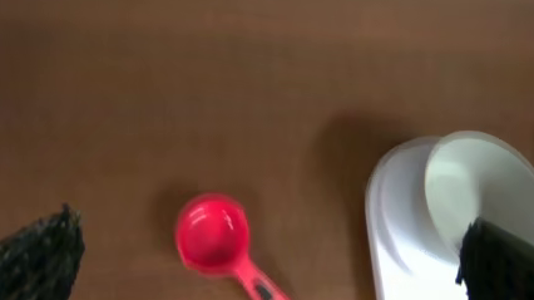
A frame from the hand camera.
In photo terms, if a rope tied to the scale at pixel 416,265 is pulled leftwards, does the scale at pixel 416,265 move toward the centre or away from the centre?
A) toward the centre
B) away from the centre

A

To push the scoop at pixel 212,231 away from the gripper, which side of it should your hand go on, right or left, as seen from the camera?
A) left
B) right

B

